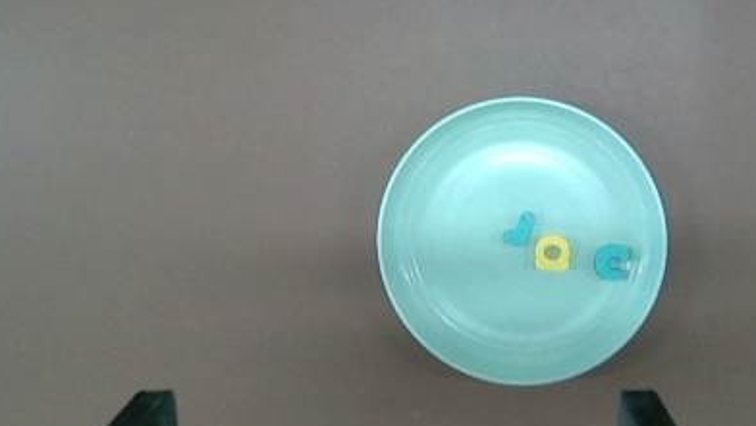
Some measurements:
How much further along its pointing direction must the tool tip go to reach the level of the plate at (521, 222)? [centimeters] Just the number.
36.1
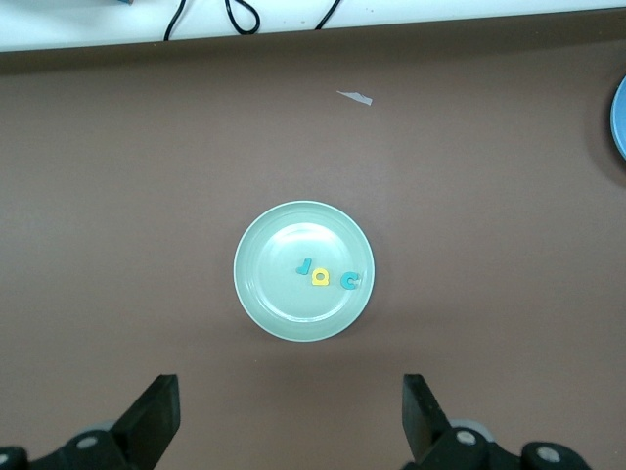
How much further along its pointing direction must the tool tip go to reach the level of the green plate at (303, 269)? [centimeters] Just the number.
38.2
